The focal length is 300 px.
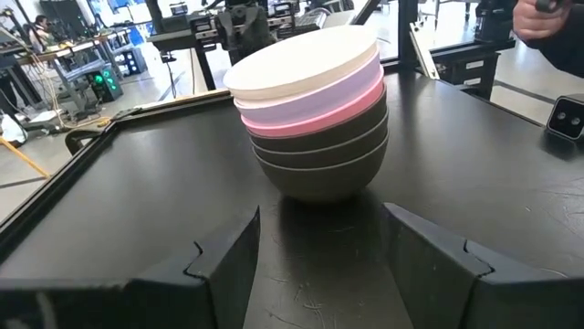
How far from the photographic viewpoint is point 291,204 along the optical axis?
14.13 inches

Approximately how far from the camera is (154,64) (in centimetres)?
555.3

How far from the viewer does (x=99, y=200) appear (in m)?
0.44

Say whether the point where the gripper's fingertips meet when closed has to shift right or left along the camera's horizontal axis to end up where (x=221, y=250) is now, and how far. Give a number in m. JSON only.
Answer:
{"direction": "left", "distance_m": 0.028}

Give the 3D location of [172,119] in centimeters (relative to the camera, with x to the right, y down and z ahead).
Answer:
(-29.3, -11.5, 70.6)

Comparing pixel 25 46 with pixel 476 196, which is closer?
pixel 476 196

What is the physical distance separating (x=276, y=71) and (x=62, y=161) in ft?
11.83

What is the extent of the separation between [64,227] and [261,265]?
11.92 inches

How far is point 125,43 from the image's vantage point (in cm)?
503.3

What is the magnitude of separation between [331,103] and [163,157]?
0.40 meters

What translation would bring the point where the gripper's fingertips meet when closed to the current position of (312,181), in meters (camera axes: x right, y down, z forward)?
(0.007, -0.006, 0.162)

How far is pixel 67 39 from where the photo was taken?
162.22 inches

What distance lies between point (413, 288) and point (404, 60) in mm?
749

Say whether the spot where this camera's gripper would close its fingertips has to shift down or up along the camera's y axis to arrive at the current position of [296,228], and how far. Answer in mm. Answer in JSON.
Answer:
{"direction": "down", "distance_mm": 48}

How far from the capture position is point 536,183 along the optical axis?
316 millimetres

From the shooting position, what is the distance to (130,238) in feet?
1.17

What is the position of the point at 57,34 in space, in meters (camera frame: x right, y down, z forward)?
(-3.255, -1.822, 4.005)

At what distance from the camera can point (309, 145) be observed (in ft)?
0.84

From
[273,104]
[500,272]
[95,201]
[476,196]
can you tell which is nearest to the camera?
[500,272]

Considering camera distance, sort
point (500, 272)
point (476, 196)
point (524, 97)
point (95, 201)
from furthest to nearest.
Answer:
point (524, 97), point (95, 201), point (476, 196), point (500, 272)

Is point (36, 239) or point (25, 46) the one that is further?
point (25, 46)

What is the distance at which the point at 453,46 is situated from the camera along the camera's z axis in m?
0.77

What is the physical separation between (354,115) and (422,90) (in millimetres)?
413

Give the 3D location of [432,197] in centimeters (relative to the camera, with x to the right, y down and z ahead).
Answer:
(15.3, 3.4, 32.6)

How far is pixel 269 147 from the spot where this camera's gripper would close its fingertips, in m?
0.17

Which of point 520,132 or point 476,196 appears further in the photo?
point 520,132

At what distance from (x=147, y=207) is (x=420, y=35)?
0.68 metres
